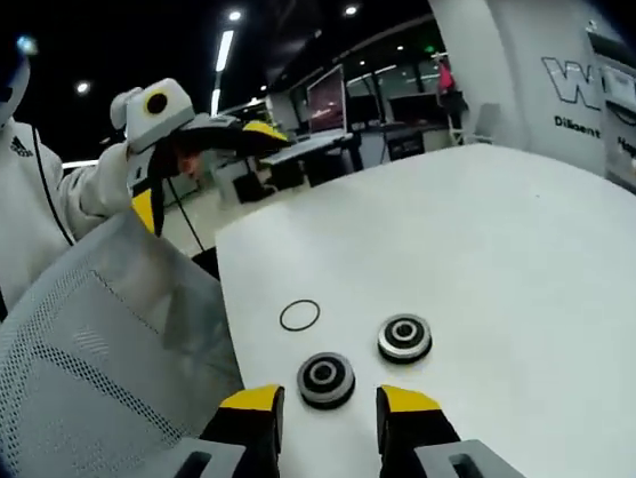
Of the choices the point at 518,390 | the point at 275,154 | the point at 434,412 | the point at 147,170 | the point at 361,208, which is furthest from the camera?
the point at 275,154

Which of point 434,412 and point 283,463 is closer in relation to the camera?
point 434,412

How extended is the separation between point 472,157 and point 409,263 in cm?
64.6

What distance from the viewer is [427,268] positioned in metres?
0.25

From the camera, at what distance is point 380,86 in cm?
349.2

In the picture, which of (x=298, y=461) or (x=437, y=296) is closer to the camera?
(x=298, y=461)

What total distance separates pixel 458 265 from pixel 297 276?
197mm

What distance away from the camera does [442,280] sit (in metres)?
0.23

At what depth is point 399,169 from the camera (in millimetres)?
643

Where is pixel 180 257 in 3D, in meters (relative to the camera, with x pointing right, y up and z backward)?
(-0.210, -0.023, -0.328)

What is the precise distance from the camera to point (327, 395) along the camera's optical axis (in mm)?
136

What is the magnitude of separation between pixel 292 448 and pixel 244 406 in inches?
3.47

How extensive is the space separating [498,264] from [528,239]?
0.09 meters

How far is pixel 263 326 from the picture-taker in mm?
237

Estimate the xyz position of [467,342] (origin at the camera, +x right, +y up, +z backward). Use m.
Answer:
(0.121, -0.081, -0.155)

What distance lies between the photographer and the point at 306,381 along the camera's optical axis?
14.8 centimetres

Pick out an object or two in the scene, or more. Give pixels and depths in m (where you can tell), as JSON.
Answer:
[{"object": "ring", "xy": [299, 313]}, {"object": "wheels", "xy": [325, 377], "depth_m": 0.147}]

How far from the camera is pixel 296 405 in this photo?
0.15m
